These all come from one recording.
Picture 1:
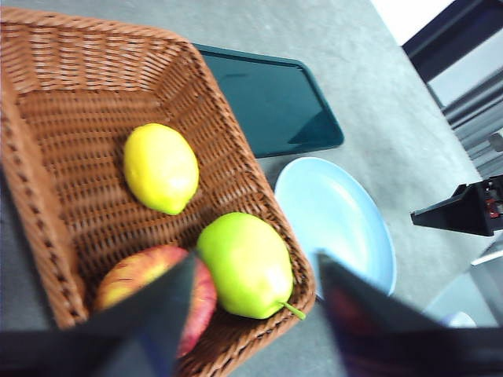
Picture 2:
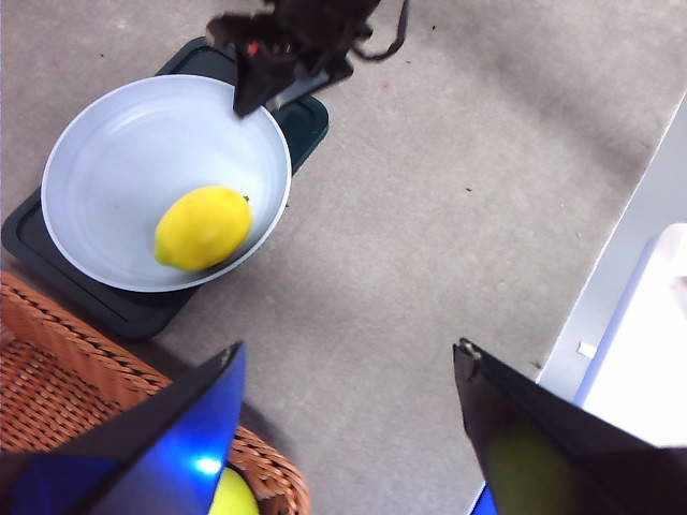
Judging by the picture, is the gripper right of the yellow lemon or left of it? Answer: right
